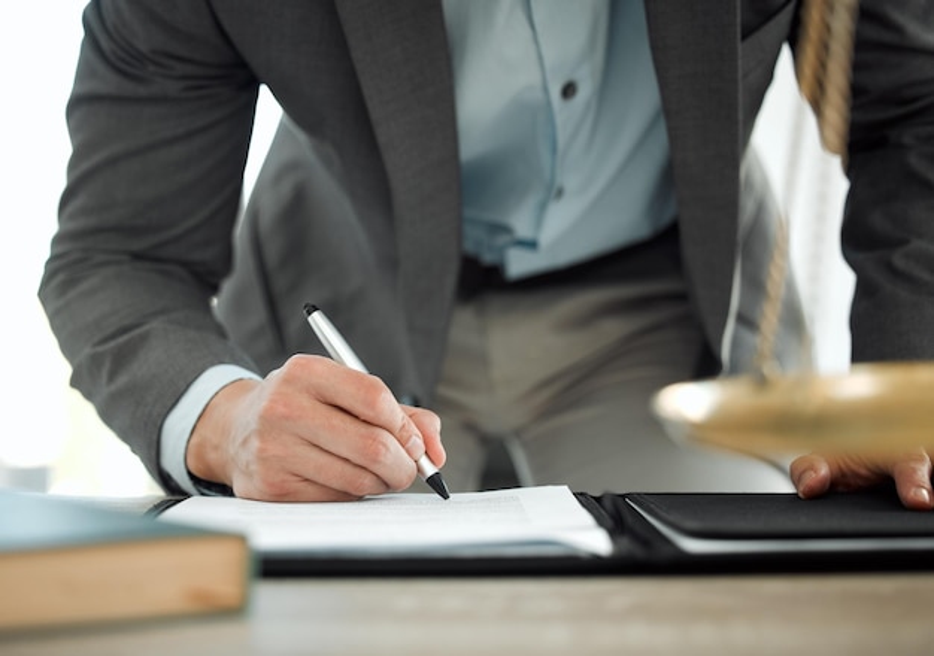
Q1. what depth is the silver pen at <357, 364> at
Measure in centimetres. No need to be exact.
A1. approximately 92 centimetres

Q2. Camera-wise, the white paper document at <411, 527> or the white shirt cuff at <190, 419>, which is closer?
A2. the white paper document

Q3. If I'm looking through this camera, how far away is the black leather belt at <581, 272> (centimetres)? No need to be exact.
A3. approximately 124 centimetres

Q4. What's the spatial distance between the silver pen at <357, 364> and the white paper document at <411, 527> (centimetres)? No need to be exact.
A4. approximately 19 centimetres

